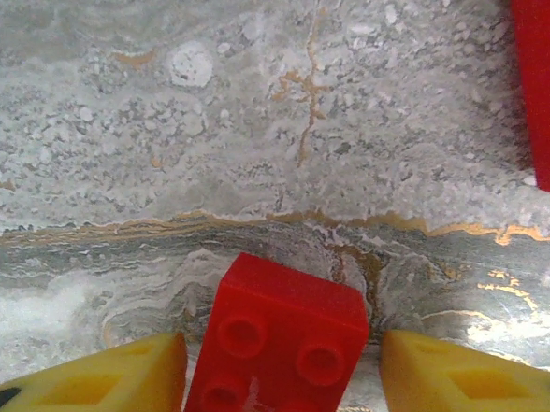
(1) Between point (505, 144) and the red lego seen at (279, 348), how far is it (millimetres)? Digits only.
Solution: 65
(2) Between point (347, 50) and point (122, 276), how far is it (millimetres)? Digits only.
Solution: 79
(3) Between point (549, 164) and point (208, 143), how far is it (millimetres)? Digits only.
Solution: 71
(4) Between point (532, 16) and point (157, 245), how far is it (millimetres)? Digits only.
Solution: 92
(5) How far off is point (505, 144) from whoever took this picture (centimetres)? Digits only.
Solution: 7.8
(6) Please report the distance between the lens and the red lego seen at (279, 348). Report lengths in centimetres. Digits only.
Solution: 7.5
